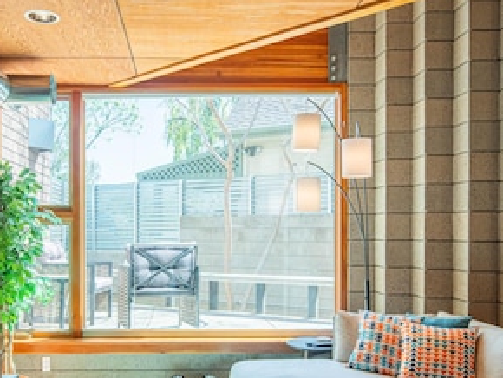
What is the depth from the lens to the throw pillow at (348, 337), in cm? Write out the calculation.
Edge pixels: (348, 311), (341, 363)
Real size across the line of sight: about 32.4 cm
Size in the image = sqrt((348 - 341)^2 + (363 - 311)^2) = 52 px
Focal length: about 590 px
Distance from the camera = focal length * real size / size in the image = 590 * 32.4 / 52 = 367.6 cm
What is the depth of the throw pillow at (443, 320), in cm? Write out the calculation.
Edge pixels: (421, 319), (470, 322)
Real size across the line of sight: about 28.3 cm
Size in the image = sqrt((470 - 421)^2 + (322 - 319)^2) = 49 px
Distance from the camera = focal length * real size / size in the image = 590 * 28.3 / 49 = 340.8 cm
